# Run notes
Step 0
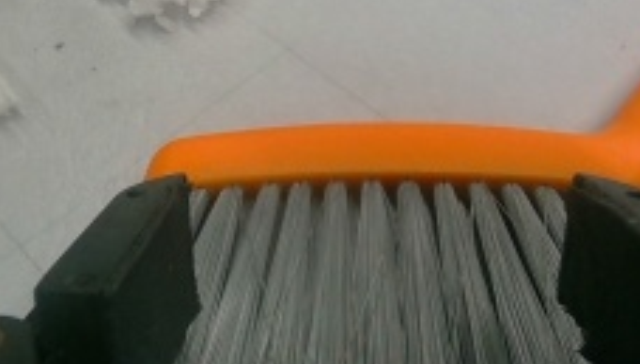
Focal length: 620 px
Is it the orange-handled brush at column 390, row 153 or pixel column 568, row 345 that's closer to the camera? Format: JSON {"answer": "pixel column 568, row 345"}
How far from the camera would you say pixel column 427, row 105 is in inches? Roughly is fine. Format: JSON {"answer_in": 7}
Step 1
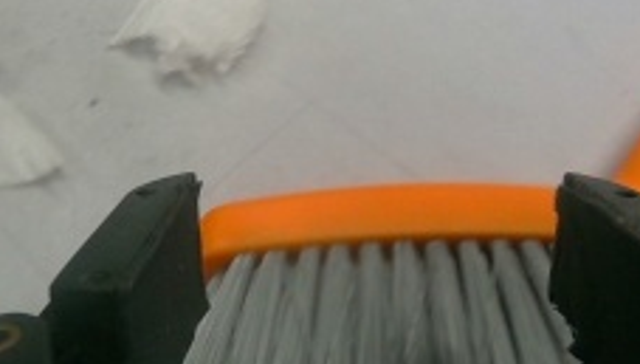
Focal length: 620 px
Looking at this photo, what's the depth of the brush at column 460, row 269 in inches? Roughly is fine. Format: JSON {"answer_in": 5}
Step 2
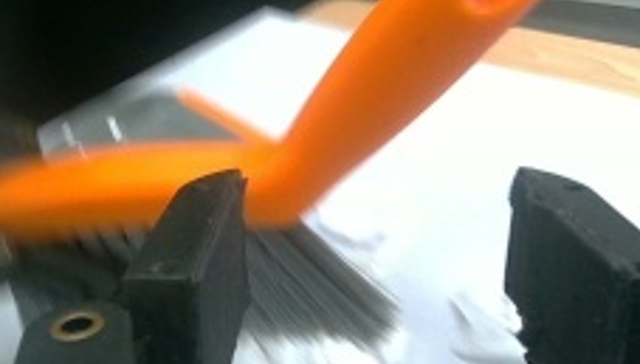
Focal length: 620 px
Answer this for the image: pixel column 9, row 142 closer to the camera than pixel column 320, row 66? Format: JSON {"answer": true}
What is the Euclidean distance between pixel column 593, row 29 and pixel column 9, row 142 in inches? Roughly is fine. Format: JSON {"answer_in": 76}
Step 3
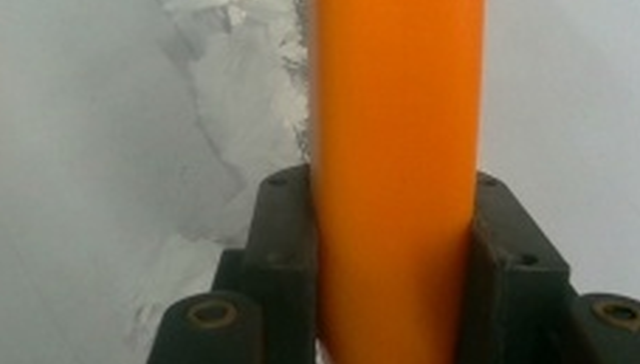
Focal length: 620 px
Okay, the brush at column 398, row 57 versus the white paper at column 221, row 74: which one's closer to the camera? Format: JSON {"answer": "brush"}
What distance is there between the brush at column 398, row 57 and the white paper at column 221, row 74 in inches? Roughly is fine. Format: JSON {"answer_in": 6}
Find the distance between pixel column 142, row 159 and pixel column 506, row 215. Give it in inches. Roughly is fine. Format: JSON {"answer_in": 6}
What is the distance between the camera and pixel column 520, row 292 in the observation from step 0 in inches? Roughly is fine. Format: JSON {"answer_in": 4}
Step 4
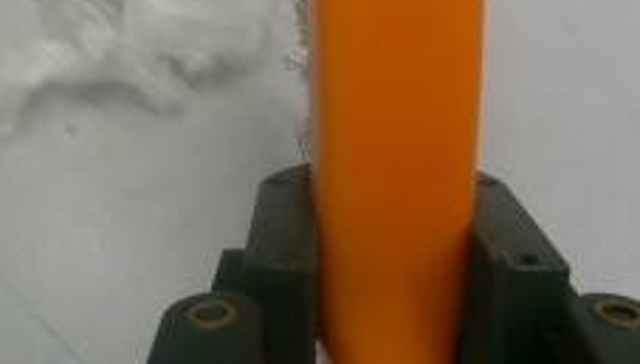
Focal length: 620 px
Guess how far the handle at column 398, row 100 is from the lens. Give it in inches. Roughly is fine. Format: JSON {"answer_in": 3}
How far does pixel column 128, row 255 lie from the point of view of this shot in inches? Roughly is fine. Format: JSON {"answer_in": 7}
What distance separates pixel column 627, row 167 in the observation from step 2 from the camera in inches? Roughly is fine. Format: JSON {"answer_in": 14}
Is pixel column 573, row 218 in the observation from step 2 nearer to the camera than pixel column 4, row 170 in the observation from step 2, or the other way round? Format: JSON {"answer": "pixel column 573, row 218 in the observation from step 2"}
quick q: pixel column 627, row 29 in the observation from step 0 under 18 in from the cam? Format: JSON {"answer": true}
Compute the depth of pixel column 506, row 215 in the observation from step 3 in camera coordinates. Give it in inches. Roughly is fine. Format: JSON {"answer_in": 3}
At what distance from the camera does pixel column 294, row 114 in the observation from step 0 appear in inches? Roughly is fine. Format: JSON {"answer_in": 7}
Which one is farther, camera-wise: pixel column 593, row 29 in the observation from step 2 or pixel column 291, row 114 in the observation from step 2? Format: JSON {"answer": "pixel column 593, row 29 in the observation from step 2"}
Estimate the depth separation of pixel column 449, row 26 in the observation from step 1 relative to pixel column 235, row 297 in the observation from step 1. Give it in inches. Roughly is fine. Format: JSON {"answer_in": 3}
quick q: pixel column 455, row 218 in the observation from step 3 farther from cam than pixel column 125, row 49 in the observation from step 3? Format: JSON {"answer": false}
